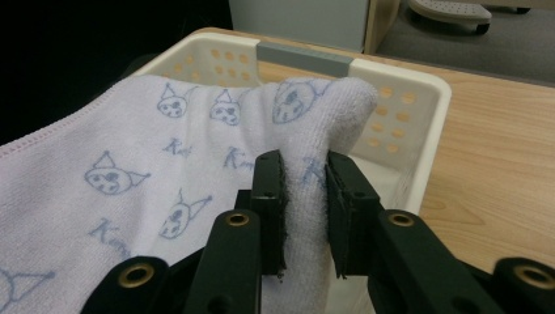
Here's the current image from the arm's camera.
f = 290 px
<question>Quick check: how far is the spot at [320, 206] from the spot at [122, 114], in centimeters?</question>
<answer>11.9 cm</answer>
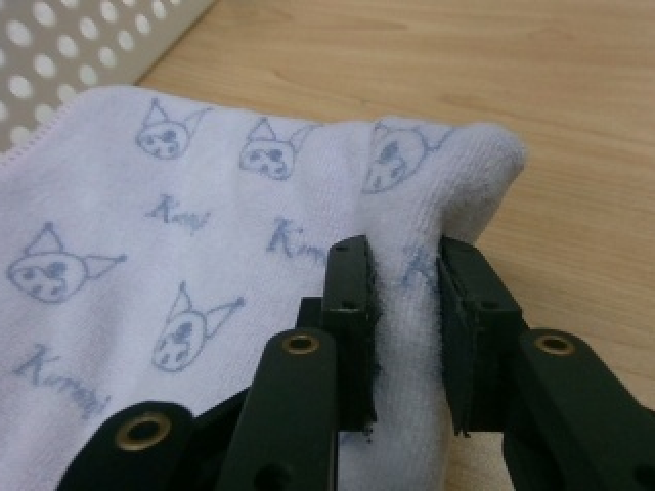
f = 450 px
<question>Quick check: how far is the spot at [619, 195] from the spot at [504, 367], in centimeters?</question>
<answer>11.9 cm</answer>
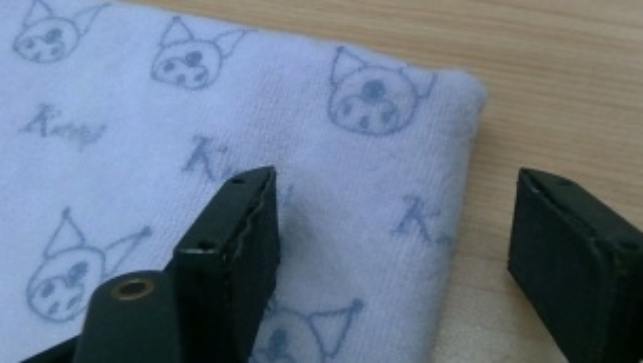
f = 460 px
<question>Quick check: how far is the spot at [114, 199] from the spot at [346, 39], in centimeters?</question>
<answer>9.2 cm</answer>
